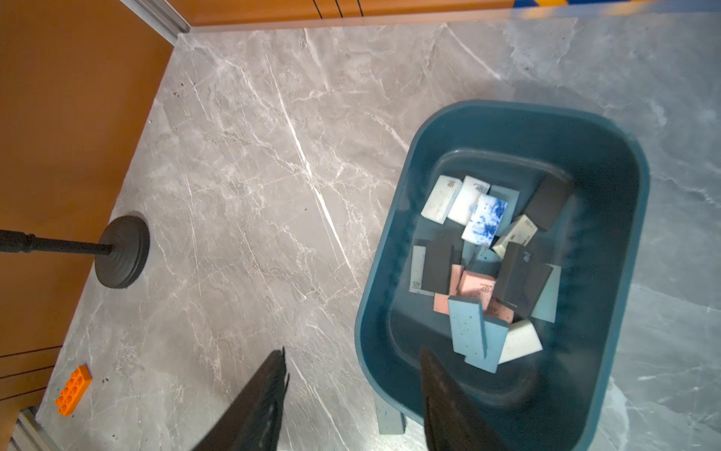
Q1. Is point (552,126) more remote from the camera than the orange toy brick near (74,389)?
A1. No

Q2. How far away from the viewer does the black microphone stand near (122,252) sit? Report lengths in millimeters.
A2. 404 millimeters

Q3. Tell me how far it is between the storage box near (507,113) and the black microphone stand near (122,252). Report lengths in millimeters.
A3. 550 millimeters

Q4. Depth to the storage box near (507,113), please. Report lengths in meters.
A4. 0.212 meters

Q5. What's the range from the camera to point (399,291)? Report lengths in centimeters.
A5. 26.7 centimeters

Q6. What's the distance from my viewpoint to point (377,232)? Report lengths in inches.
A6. 11.5 inches

